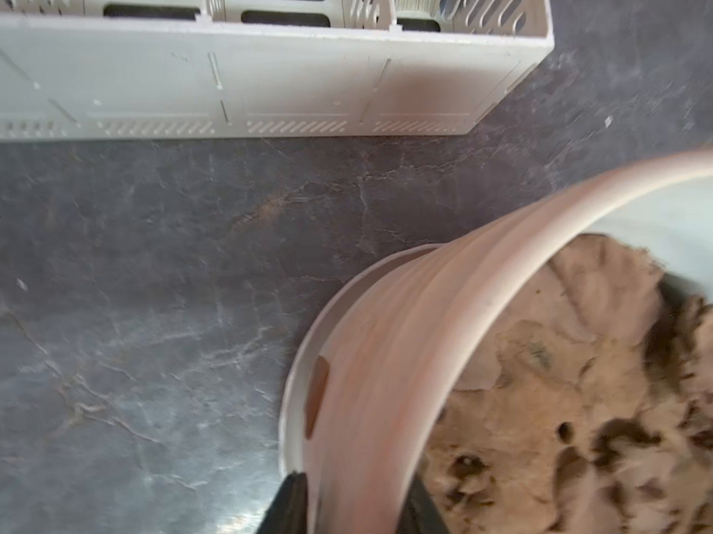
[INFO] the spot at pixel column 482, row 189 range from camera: 267 millimeters
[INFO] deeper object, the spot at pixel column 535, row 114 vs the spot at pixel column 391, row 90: The spot at pixel column 535, row 114
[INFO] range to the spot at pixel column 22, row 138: 206 millimeters
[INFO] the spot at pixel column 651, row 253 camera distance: 132 millimeters
